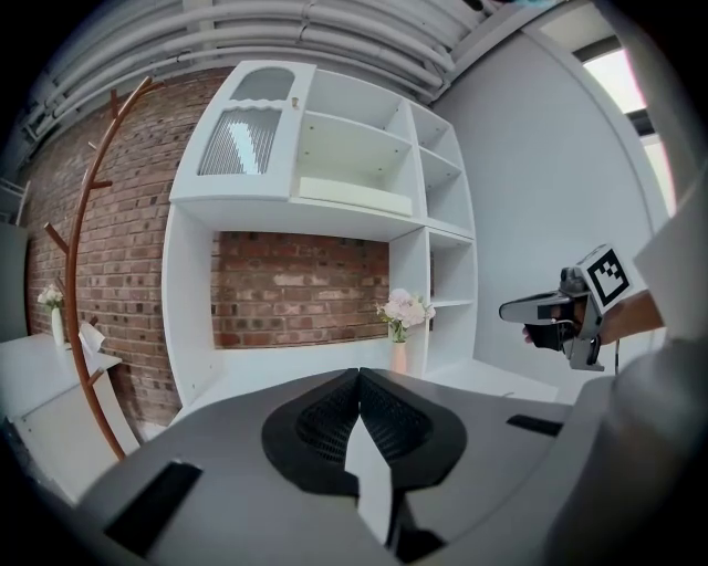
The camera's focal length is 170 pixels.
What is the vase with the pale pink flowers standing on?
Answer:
It is standing on the white surface of the shelving unit, in front of the brick wall.
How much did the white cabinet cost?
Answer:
The photo can't show what the cabinet cost, so I can't tell.
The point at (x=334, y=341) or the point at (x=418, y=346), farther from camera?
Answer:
the point at (x=334, y=341)
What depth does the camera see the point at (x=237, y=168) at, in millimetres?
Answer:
298 mm
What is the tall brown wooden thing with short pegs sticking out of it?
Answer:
A coat rack
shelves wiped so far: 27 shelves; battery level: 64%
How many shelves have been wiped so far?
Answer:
So far, 27 shelves have been wiped.
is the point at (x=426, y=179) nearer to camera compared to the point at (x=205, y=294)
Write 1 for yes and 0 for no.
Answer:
0
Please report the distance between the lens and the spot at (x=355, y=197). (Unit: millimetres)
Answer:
407 mm
